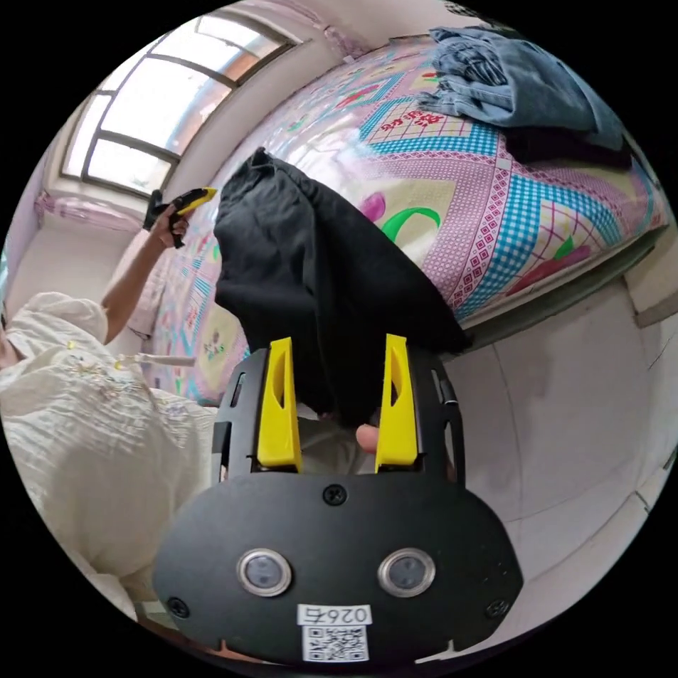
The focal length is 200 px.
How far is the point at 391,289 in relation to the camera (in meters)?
0.255

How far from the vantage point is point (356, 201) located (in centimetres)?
32.5

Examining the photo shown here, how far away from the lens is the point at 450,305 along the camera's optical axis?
250 millimetres

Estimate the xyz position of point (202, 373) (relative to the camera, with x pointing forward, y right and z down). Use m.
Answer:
(0.596, -0.473, 0.117)

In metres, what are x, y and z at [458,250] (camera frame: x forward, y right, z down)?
(0.221, 0.155, -0.117)

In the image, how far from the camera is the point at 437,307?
0.241 meters

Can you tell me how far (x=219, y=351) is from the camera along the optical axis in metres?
0.531

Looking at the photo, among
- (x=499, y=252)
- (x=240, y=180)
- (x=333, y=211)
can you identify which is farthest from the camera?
(x=240, y=180)

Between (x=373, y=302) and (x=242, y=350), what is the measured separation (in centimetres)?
34.8

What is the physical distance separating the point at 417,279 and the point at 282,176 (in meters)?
0.521

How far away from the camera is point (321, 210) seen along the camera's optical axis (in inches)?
13.45

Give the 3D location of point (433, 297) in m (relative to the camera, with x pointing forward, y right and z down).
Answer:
(0.238, 0.121, -0.054)

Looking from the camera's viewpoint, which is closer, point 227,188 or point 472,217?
point 472,217

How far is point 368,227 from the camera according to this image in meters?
0.284

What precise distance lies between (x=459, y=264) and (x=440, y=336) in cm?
10.0

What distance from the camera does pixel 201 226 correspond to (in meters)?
1.083

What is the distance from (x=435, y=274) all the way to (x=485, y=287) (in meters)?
0.074

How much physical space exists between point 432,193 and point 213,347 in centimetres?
67.9

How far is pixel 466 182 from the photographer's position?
220 mm

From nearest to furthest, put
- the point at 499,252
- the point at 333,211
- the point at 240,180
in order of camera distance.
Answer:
the point at 499,252 → the point at 333,211 → the point at 240,180

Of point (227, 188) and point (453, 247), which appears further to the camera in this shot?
point (227, 188)

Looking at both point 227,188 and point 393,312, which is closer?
point 393,312

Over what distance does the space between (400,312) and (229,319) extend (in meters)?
0.472
